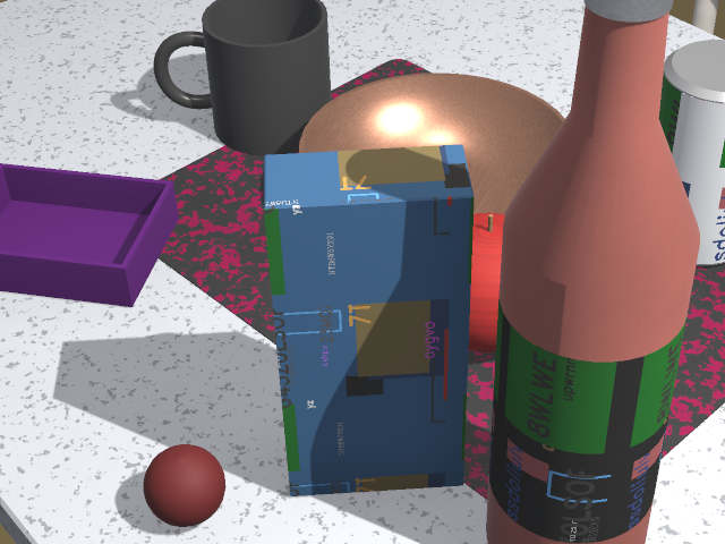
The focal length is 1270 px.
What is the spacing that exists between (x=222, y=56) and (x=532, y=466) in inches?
15.84

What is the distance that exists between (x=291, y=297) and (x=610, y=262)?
15.1 cm

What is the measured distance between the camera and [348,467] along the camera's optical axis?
2.052 feet

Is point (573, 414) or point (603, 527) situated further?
point (603, 527)

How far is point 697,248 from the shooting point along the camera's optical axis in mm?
485

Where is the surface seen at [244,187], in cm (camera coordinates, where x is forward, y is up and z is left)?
(84.3, 5.6, 7.9)

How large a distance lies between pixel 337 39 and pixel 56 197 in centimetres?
28.1

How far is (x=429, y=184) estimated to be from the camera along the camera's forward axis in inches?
20.95

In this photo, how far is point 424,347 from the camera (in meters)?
0.577

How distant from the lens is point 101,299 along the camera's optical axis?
0.754m

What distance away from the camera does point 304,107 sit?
2.807 ft

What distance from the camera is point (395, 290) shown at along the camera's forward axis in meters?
0.555

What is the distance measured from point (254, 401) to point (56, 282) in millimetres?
152

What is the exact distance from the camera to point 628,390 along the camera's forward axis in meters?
0.503

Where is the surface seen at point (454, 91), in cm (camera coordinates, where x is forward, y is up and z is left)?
(86.4, 12.3, -6.3)

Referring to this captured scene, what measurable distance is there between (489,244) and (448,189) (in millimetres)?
151

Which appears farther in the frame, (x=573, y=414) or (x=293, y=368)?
(x=293, y=368)

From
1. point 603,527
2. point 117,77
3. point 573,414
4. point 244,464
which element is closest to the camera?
point 573,414

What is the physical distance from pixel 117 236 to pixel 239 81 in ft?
0.432

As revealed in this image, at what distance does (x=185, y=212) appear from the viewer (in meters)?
0.824

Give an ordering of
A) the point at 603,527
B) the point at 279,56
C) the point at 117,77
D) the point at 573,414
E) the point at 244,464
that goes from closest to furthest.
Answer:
1. the point at 573,414
2. the point at 603,527
3. the point at 244,464
4. the point at 279,56
5. the point at 117,77

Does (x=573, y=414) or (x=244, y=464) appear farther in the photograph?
(x=244, y=464)

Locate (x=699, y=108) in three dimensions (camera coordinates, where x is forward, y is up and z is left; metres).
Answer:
(0.699, 0.090, -0.185)
